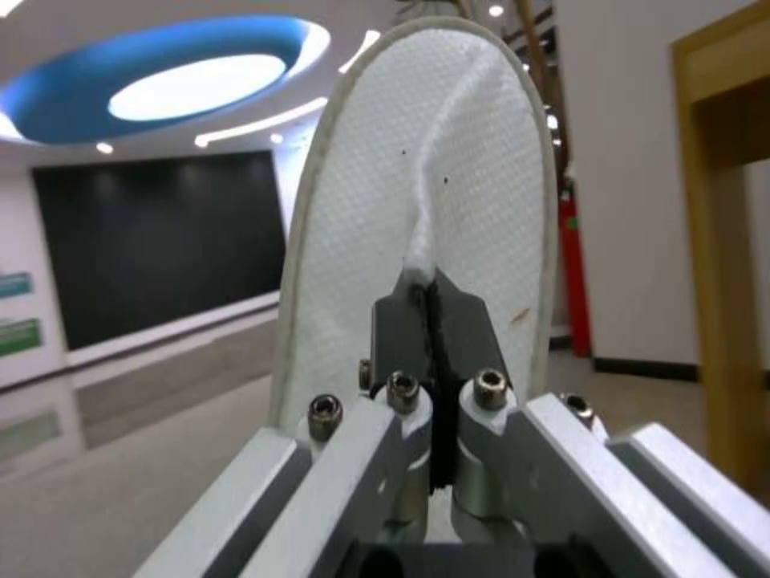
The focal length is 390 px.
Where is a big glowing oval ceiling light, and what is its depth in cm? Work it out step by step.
Location: (196, 84)
Edge pixels: (110, 112), (283, 63)
Size in pixels = √((283 − 110)² + (112 − 63)²) = 180 px
Real size ≈ 229.5 cm
Depth = focal length × real size / size in pixels = 390 × 229.5 / 180 = 497.2 cm
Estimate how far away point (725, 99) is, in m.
0.785
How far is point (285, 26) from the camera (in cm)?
467.0
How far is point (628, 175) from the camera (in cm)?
142.7
